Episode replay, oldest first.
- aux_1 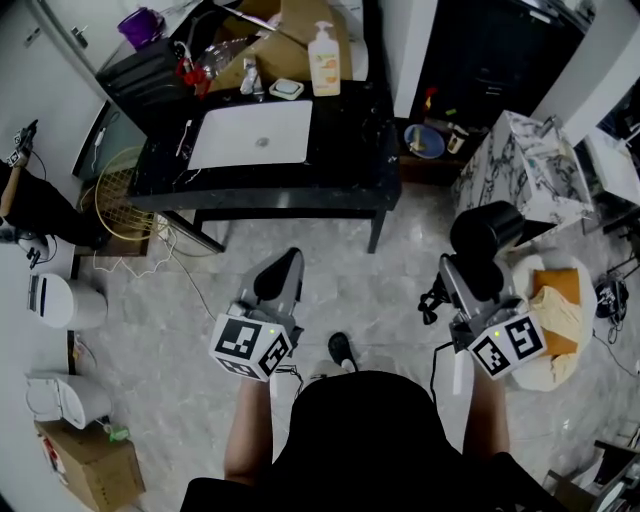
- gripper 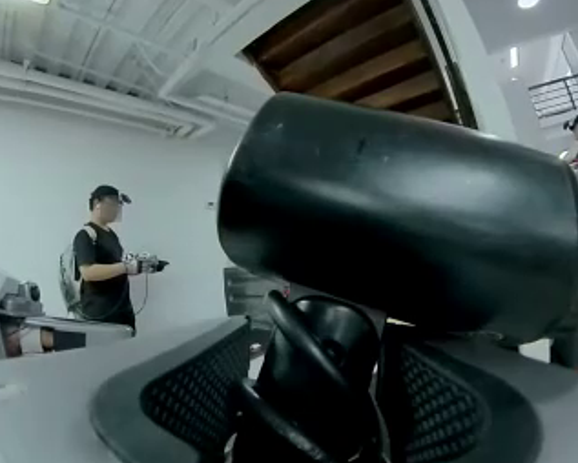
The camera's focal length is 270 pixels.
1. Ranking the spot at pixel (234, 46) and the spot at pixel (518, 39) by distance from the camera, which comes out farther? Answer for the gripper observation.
The spot at pixel (518, 39)
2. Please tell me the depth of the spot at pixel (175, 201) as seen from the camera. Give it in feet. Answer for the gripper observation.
About 9.3 feet
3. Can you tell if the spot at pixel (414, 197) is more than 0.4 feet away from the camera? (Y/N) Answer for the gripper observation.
N
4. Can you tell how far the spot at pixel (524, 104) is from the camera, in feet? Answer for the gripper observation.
About 5.0 feet
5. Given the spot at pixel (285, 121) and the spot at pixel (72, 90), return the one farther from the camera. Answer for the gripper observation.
The spot at pixel (72, 90)
